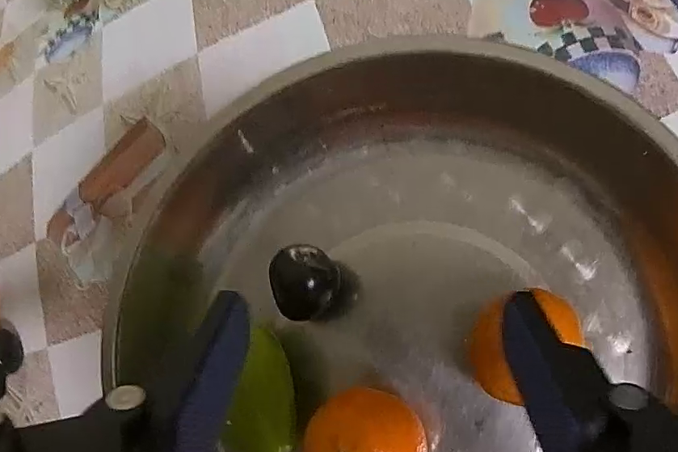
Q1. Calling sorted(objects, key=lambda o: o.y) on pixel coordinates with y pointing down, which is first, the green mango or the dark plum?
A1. the dark plum

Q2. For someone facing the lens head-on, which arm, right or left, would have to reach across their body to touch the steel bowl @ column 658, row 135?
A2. right

